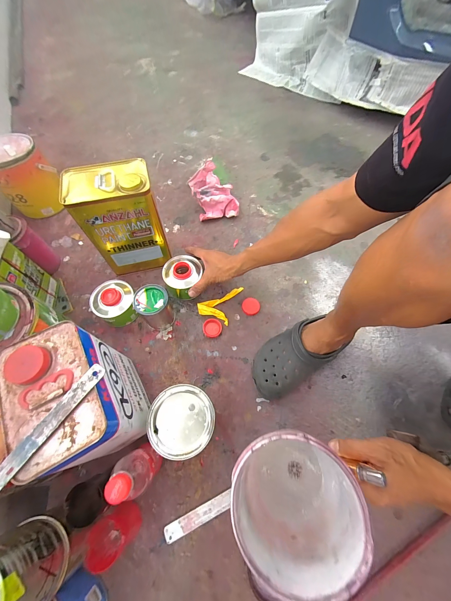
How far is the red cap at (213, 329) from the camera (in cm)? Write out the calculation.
Opposite edges: (212, 318), (212, 338)
Physical span ~ 5.1 cm
Span in pixels = 338 - 318 = 20 px
Focal length ~ 230 px
Depth = focal length * physical span / span in pixels = 230 * 5.1 / 20 = 58.6 cm
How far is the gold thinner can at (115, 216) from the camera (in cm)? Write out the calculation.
Opposite edges: (96, 164), (126, 274)
Physical span ~ 28.0 cm
Span in pixels = sqrt((126 - 96)**2 + (274 - 164)**2) = 114 px
Depth = focal length * physical span / span in pixels = 230 * 28.0 / 114 = 56.5 cm
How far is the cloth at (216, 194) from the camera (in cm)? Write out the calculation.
Opposite edges: (209, 159), (228, 218)
Physical span ~ 19.9 cm
Span in pixels = sqrt((228 - 209)**2 + (218 - 159)**2) = 62 px
Depth = focal length * physical span / span in pixels = 230 * 19.9 / 62 = 73.8 cm
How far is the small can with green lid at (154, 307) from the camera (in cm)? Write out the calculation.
Opposite edges: (156, 284), (156, 330)
Physical span ~ 10.9 cm
Span in pixels = 330 - 284 = 46 px
Depth = focal length * physical span / span in pixels = 230 * 10.9 / 46 = 54.5 cm
